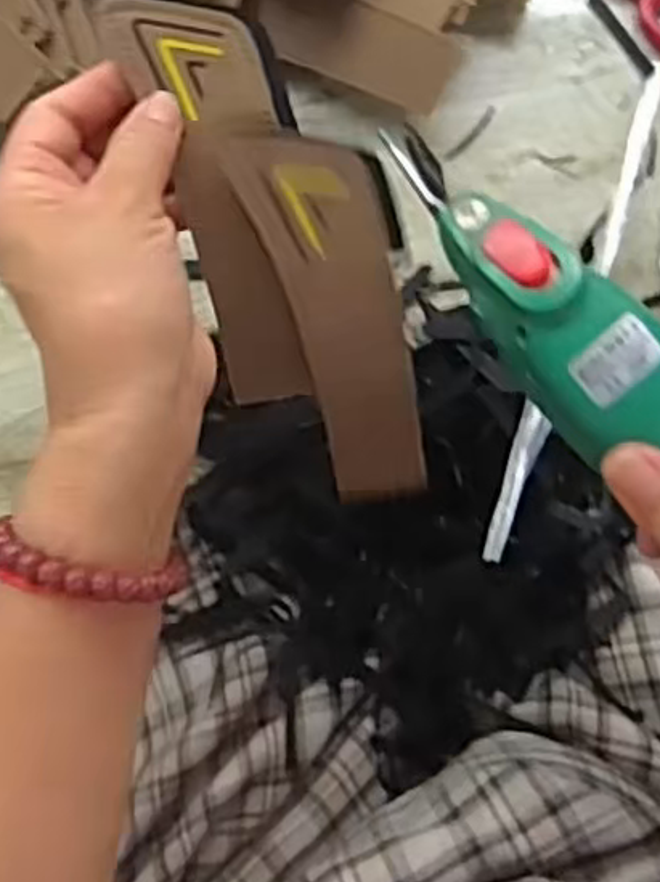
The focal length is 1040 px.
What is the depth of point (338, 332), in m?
0.383
